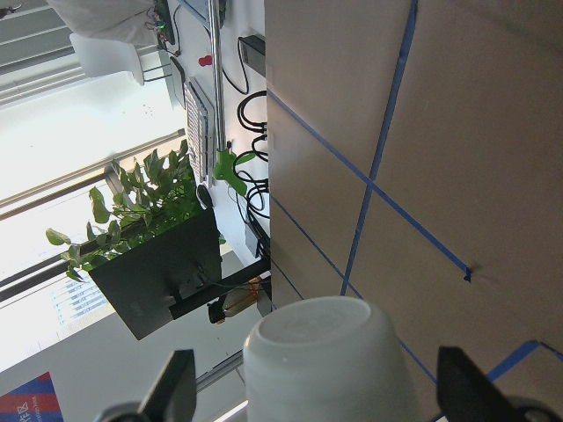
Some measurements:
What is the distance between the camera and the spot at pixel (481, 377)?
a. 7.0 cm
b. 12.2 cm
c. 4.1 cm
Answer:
b
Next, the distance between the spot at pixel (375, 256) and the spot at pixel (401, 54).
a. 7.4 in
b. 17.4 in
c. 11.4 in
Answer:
c
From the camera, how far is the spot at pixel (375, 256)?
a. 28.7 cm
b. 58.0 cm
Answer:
b
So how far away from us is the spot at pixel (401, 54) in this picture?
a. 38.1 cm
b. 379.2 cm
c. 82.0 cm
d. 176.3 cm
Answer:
a
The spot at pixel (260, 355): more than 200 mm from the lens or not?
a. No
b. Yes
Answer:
a
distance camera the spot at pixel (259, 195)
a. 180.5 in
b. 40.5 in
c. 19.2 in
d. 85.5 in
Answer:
b
